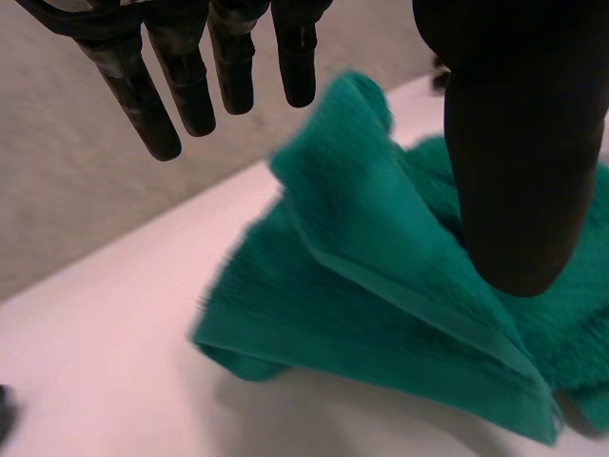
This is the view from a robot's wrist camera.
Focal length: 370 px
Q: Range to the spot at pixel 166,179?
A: The depth is 0.663 metres.
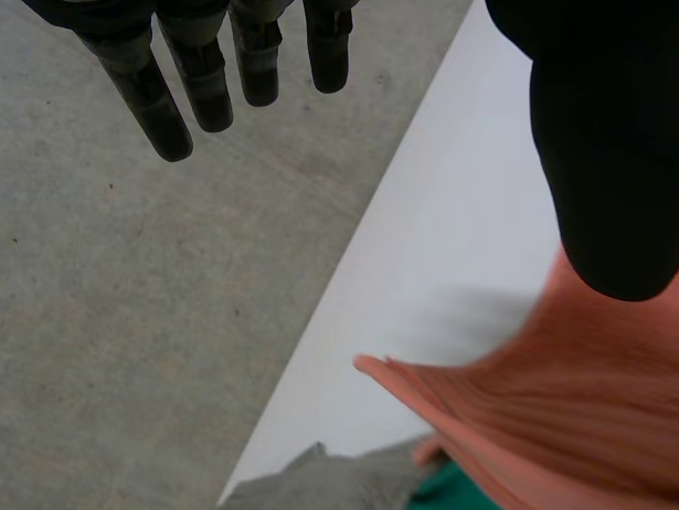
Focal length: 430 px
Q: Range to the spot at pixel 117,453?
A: The depth is 0.554 metres.
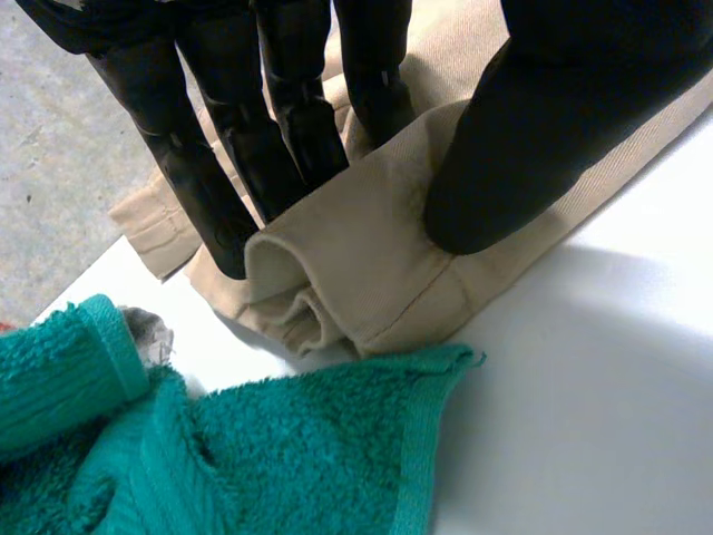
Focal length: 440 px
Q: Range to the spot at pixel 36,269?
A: The depth is 0.522 metres.
